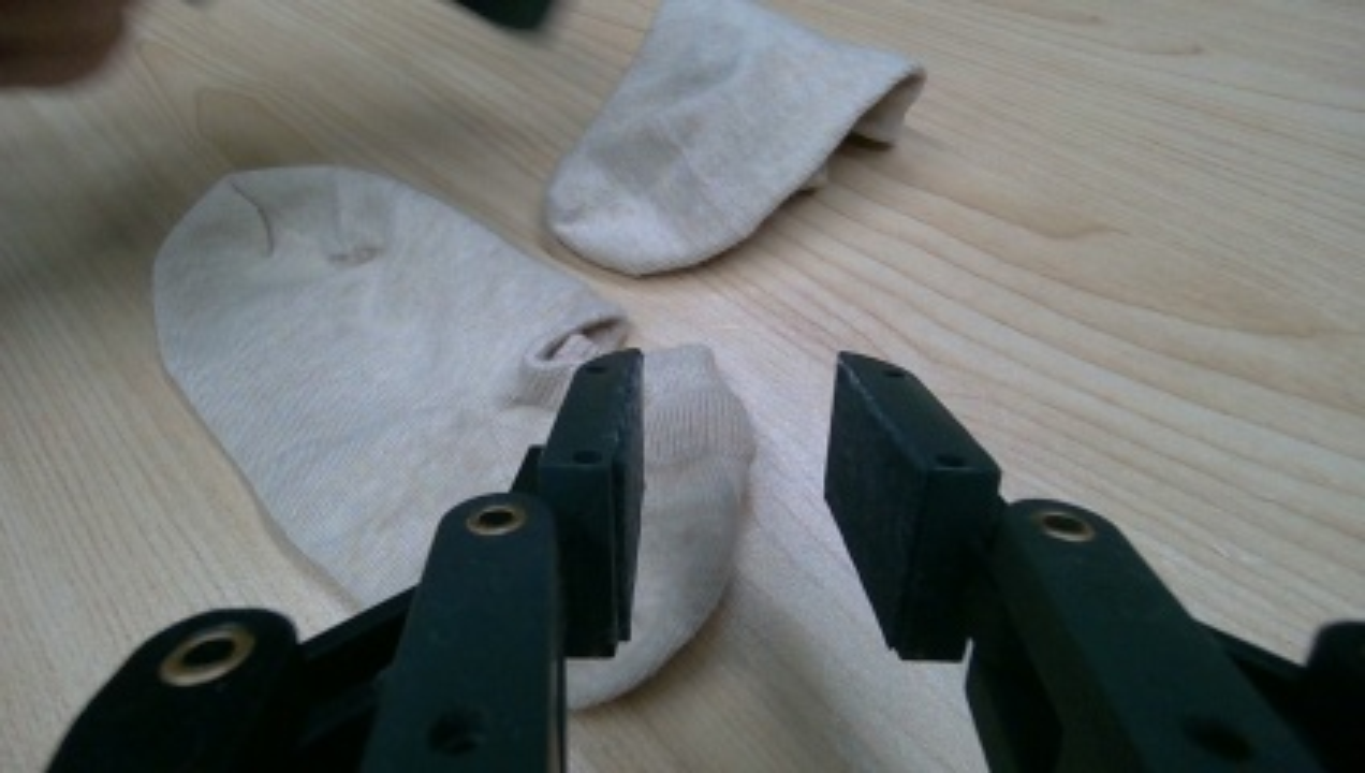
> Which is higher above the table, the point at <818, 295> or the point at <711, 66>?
point at <711, 66>
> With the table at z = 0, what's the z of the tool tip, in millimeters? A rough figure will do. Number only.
34
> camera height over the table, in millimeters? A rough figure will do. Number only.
129
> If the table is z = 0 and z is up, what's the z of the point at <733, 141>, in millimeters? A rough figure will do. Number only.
19
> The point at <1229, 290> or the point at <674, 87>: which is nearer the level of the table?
point at <1229, 290>
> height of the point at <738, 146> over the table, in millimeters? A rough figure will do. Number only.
18
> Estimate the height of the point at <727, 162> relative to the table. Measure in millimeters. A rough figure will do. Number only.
16
